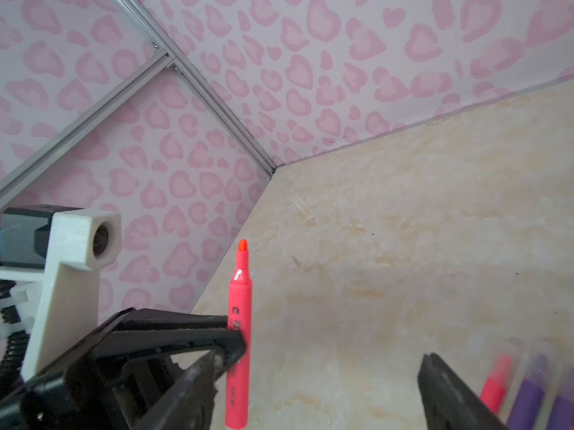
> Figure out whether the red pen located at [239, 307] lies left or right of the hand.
Left
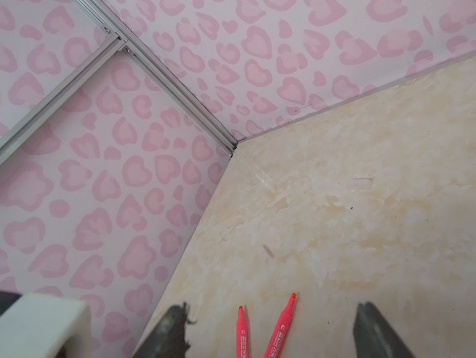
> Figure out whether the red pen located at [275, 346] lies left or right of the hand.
Right
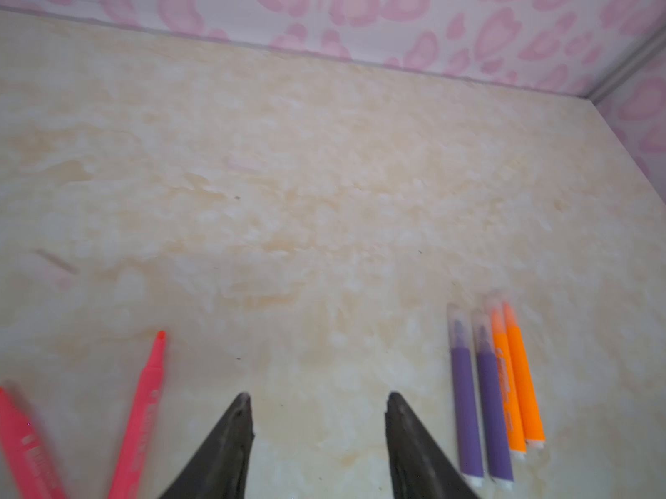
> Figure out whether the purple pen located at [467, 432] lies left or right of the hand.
Right
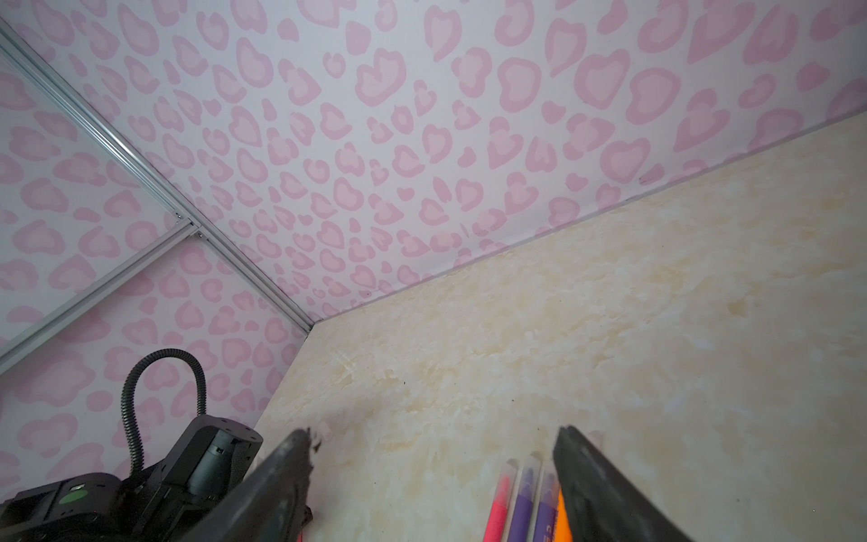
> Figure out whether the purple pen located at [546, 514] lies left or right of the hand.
Right
